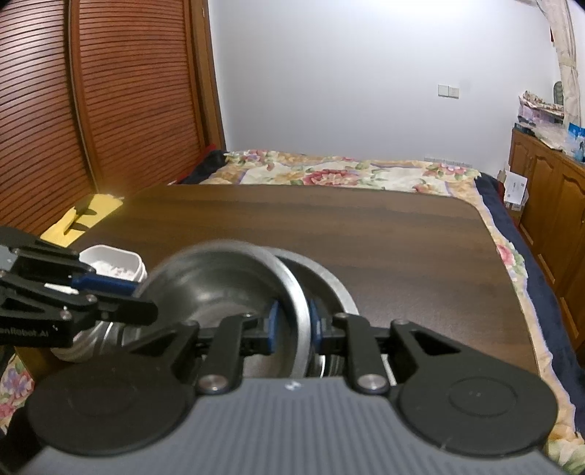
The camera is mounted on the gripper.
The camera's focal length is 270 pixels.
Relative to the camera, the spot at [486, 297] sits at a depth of 215 millimeters.
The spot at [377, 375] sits 56 millimeters from the camera.
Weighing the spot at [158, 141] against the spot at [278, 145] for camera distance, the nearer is the spot at [158, 141].
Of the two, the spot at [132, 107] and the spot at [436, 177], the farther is the spot at [436, 177].
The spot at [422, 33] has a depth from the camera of 1383 millimeters.
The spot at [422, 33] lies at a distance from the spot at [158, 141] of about 1925 millimeters.
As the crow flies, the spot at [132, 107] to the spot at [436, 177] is 1422 millimeters.
